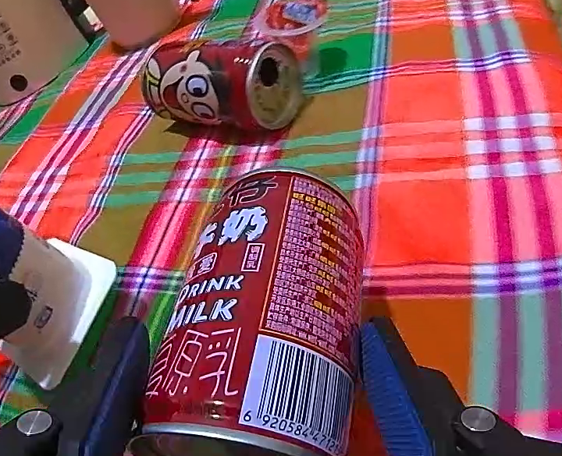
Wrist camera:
Input: Depth estimate for the spot at pixel 49,292, please. No need to be exact.
Output: ~7 inches
Input: The red milk can at 268,317 is how far from the camera? No need to be exact.
Output: ~4 inches
Input: Can you tell if the spot at pixel 172,365 is more than 3 inches away from the camera? Reply YES or NO.
Output: YES
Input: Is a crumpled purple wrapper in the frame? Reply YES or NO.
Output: NO
